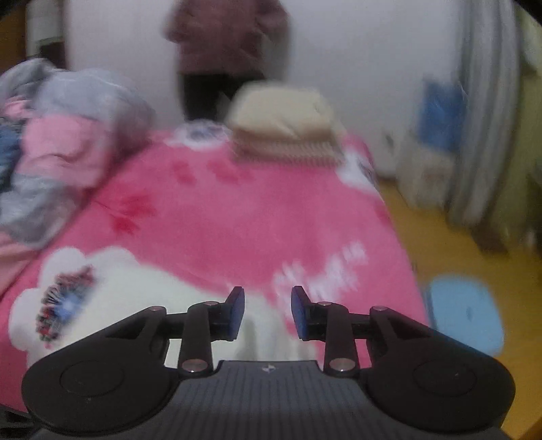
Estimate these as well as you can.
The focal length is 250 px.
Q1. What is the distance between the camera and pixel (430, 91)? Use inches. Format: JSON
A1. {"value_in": 38.9}

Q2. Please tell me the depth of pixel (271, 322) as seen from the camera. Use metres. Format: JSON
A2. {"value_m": 0.179}

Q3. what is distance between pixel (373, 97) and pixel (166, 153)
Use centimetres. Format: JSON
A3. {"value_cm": 116.9}

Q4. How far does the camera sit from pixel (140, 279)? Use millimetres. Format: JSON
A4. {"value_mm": 229}

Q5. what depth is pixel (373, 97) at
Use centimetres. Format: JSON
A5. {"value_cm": 117.0}

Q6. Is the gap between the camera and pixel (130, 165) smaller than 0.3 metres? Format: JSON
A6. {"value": false}

